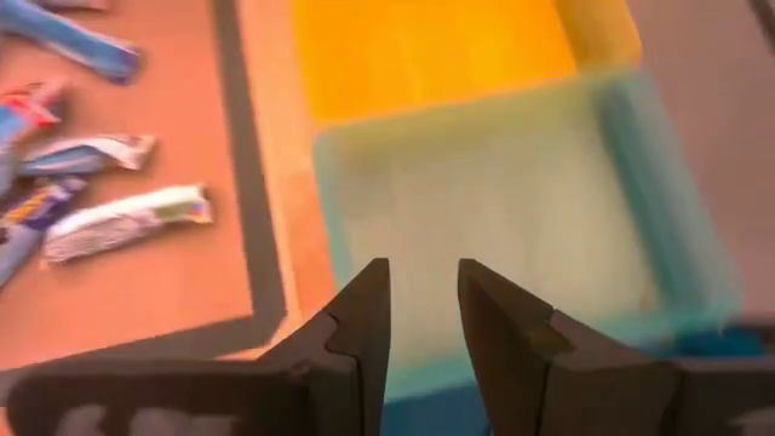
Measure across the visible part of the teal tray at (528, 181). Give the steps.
Physical size ≈ 29.4 cm
Opposite edges: (334, 271), (694, 188)
Apparent size = √((694 - 334)² + (271 - 188)²) = 369 px
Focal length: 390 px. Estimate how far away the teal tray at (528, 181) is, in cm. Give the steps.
Depth = focal length × physical size / apparent size = 390 × 29.4 / 369 = 31.1 cm
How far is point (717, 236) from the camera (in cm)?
33.2
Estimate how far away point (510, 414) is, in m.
0.070
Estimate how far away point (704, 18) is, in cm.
39.1
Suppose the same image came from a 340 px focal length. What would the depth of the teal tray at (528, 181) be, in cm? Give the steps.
Depth = focal length × physical size / apparent size = 340 × 29.4 / 369 = 27.1 cm
